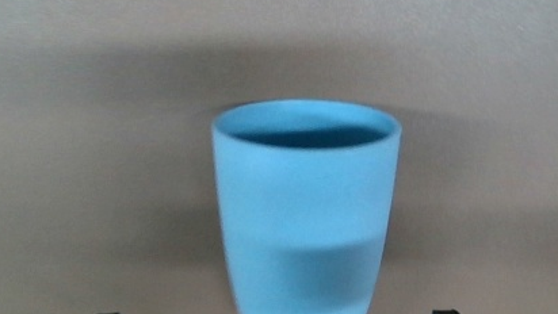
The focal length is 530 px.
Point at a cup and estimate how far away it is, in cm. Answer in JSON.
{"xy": [305, 168], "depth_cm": 19.8}
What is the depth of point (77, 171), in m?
0.264
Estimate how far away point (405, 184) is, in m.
0.250
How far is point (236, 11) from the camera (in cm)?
24.1
